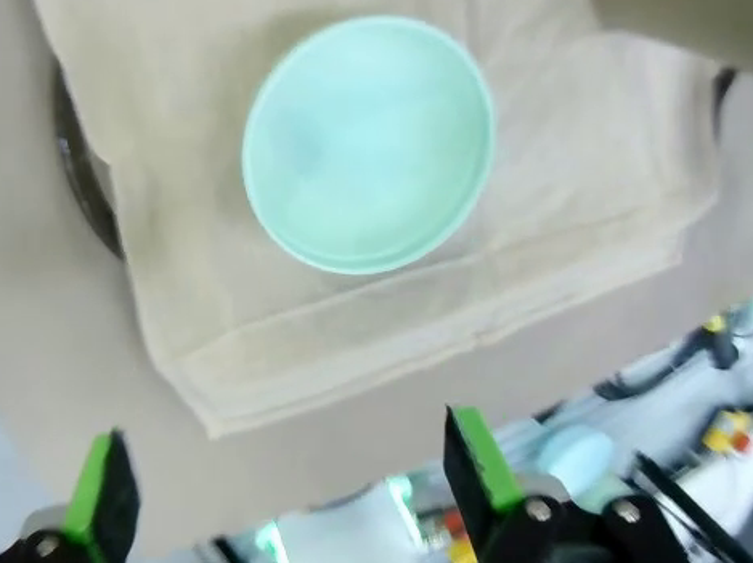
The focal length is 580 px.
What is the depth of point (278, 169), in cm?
25.8
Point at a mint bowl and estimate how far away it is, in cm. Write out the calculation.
Position in the image: (370, 143)
Edges: (367, 16), (367, 275)
Size in pixels = 275 - 16 = 259 px
True size ≈ 11.6 cm
Distance = focal length × true size / size in pixels = 580 × 11.6 / 259 = 26.0 cm
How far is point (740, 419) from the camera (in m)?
0.867
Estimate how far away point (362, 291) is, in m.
0.325
